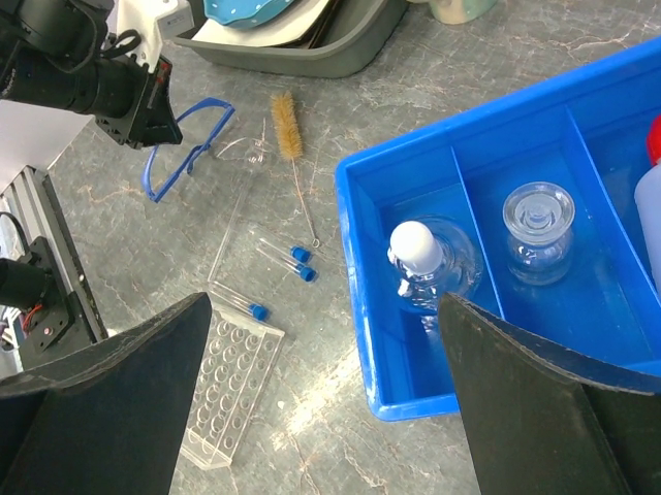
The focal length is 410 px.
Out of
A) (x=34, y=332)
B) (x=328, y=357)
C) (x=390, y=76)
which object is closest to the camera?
(x=328, y=357)

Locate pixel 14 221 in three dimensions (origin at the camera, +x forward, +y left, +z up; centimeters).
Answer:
(69.4, 54.5, 4.7)

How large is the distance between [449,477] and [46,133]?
84.8 cm

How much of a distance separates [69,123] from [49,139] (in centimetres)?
5.0

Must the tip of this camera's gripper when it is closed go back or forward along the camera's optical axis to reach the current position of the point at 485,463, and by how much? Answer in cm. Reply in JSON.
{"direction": "back", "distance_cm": 4.2}

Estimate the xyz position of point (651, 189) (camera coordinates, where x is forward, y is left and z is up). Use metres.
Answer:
(0.257, -0.208, 0.038)

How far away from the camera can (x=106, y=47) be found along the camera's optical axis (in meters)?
0.399

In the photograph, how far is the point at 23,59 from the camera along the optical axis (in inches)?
12.20

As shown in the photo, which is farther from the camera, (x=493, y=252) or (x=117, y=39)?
(x=117, y=39)

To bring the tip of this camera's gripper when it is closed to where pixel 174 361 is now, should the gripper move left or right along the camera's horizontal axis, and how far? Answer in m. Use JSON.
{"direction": "left", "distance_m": 0.042}

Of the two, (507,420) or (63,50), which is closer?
(507,420)

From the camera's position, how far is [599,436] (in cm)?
6.2

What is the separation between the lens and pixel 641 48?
0.252 m

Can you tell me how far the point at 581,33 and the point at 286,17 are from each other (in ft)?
1.097

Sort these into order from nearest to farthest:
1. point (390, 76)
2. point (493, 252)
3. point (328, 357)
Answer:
point (493, 252), point (328, 357), point (390, 76)

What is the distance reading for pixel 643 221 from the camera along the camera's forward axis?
263 mm

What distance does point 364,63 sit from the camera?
1.485 ft

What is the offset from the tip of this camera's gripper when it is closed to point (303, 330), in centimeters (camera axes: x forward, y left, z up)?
(23.7, 2.3, -5.8)

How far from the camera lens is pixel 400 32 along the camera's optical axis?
46.1 centimetres

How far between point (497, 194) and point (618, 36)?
17.7 centimetres

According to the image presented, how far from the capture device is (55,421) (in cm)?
6.5

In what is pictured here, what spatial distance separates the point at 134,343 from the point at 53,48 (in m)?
0.320

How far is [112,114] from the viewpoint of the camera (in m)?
0.397

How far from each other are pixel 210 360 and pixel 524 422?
0.382 metres

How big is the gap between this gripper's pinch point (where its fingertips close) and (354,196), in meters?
0.186

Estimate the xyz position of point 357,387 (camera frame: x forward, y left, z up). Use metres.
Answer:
(0.345, -0.025, -0.119)

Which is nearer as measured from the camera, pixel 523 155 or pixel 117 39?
pixel 523 155
